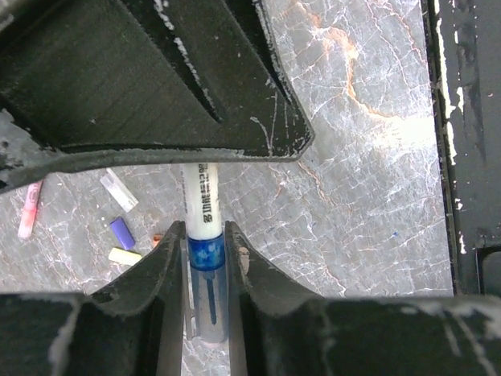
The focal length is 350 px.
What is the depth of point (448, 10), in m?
0.212
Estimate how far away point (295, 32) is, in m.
0.241
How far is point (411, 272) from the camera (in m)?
0.270
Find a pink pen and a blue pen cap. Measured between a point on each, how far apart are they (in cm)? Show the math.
Pink pen: pixel (26, 212), depth ≈ 36.5 cm
Blue pen cap: pixel (121, 231), depth ≈ 33.7 cm
Offset in the image plane ≈ 10.9 cm
Depth offset = 36.5 - 33.7 = 2.8 cm
Distance = sqrt(offset in the image plane^2 + depth offset^2) = sqrt(10.9^2 + 2.8^2) = 11.3 cm
